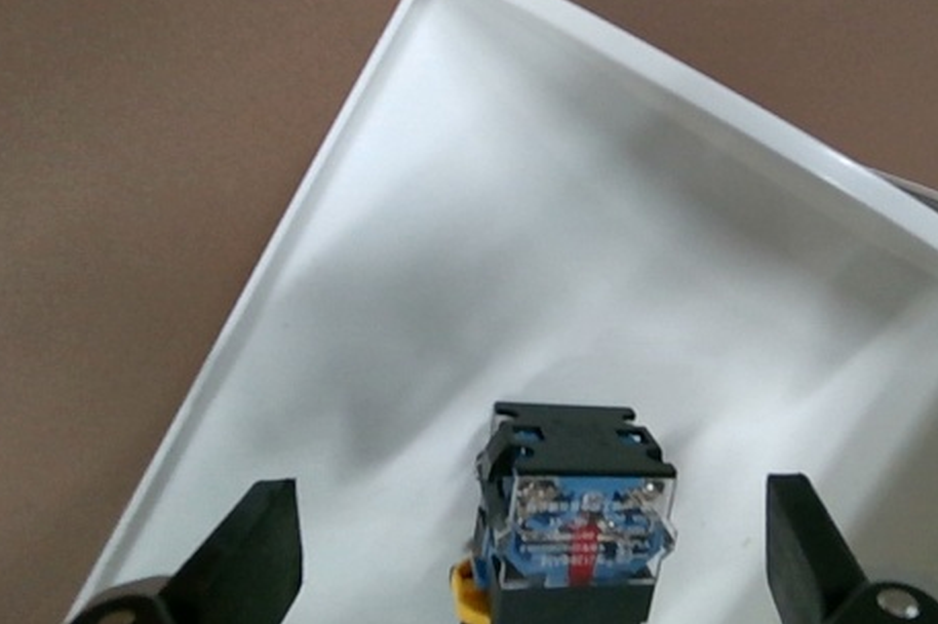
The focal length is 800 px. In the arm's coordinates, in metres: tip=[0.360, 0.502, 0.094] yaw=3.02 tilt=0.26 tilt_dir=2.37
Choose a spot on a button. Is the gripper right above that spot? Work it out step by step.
Button: at (577, 528)
Where the gripper would land: (533, 493)
Gap right in the picture ~ 0.007 m
Gap up in the picture ~ -0.001 m
Picture right, in the arm's axes = (cos(yaw), sin(yaw)) = (cos(3.02), sin(3.02)) = (-0.993, 0.121)
Picture up, in the arm's axes = (-sin(yaw), cos(yaw)) = (-0.121, -0.993)
Move = gap right * picture right + gap up * picture up = 0.007 * (-0.993, 0.121) + (-0.001) * (-0.121, -0.993) = (-0.007, 0.002) m
Target = tip + move = (0.360, 0.502) + (-0.007, 0.002) = (0.353, 0.504) m
Distance to move = sqrt((-0.007)**2 + 0.002**2) = 0.007 m
Lined up (within 0.02 m)? 0.007 < 0.02, so yes
